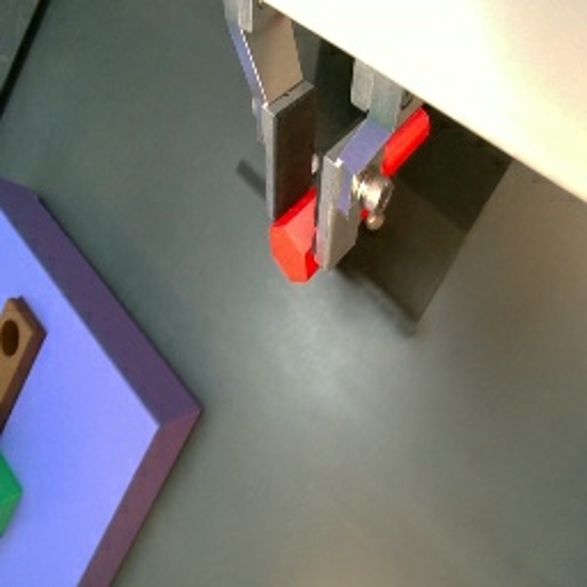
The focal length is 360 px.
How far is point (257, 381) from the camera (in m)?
0.252
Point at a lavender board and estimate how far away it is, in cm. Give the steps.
Position in the image: (97, 427)
Opposite edges: (26, 384), (182, 384)
Apparent size = 182 - 26 = 156 px
Real size ~ 10.5 cm
Depth = focal length * real size / apparent size = 360 * 10.5 / 156 = 24.2 cm
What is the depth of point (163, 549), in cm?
26.8
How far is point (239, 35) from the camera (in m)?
0.121
